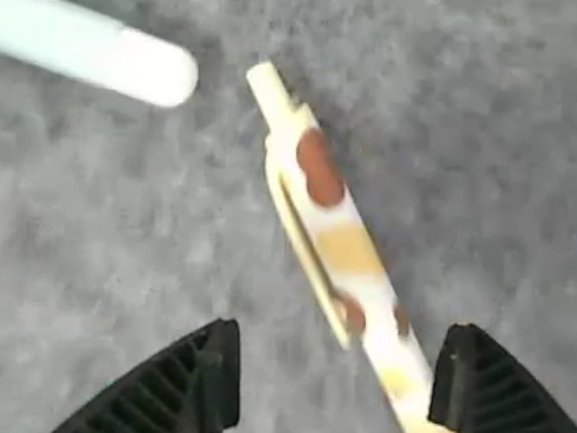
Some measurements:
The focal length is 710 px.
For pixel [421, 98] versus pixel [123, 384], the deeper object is pixel [421, 98].
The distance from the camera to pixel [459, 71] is 5.6 in.
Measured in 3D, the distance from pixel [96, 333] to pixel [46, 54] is 2.3 in.
